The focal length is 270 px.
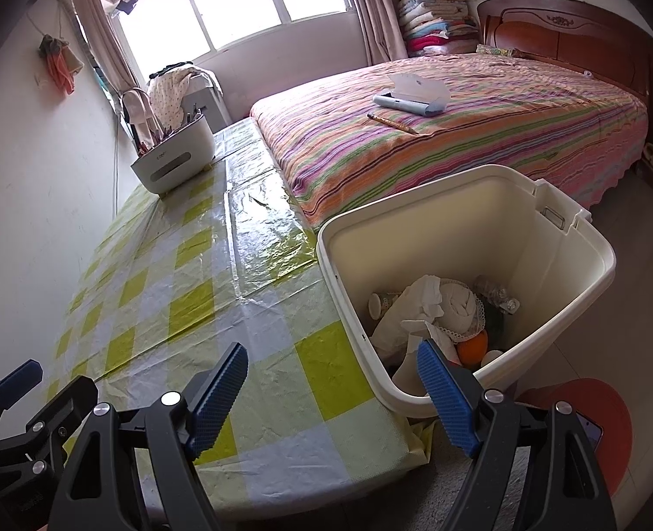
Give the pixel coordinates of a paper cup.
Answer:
(380, 304)

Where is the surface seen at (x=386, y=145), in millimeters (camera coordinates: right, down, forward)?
(79, -160, 326)

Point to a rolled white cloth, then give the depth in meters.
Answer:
(458, 307), 0.242 meters

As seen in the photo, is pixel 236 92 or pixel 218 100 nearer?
pixel 218 100

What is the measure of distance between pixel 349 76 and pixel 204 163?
0.88 meters

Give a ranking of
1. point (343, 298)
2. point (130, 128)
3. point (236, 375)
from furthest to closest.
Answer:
point (130, 128), point (343, 298), point (236, 375)

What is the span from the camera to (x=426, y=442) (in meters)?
0.11

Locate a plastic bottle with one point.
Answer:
[497, 294]

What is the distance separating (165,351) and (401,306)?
21.8cm

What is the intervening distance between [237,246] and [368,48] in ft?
9.63

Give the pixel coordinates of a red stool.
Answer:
[594, 416]

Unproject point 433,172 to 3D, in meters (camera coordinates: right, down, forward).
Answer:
(0.148, -0.130, 0.335)

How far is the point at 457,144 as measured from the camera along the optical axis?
1.074 feet

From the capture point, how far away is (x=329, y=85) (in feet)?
3.00

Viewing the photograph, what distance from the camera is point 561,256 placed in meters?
0.18

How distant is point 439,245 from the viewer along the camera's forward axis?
10.18 inches

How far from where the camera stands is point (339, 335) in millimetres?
160

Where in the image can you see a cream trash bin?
(562, 220)

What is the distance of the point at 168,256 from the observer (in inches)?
12.34

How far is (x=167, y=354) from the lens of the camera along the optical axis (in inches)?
7.58

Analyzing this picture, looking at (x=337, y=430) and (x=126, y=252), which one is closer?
(x=337, y=430)

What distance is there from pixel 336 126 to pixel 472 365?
0.44m
